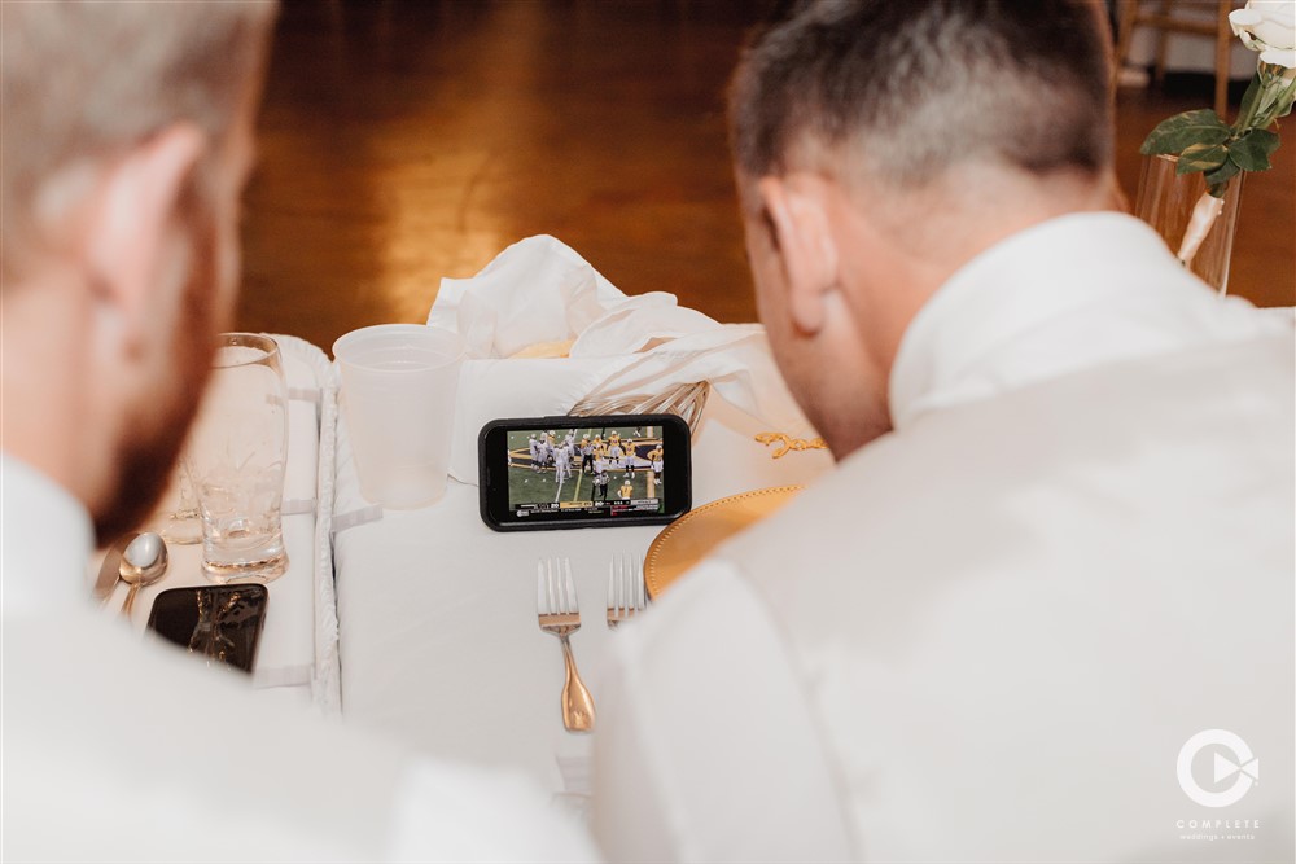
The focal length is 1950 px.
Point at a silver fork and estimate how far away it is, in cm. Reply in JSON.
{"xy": [563, 627], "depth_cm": 122.6}
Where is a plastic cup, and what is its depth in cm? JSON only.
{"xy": [401, 409], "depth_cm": 136.2}
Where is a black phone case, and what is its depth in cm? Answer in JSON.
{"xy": [539, 422], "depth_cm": 134.8}
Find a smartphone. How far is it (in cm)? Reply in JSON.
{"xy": [583, 472], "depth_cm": 135.7}
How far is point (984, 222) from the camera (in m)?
1.003
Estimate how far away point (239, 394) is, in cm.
123.2
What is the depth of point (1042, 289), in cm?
96.9
